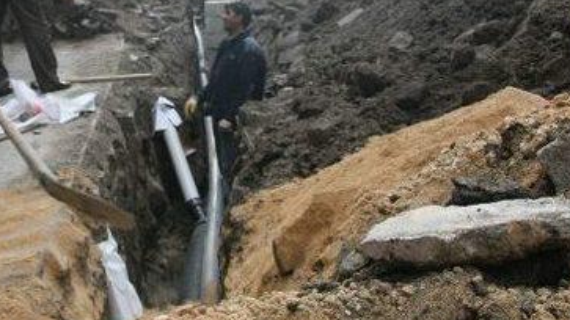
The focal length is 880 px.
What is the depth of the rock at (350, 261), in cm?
300.1
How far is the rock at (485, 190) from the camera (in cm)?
306.2
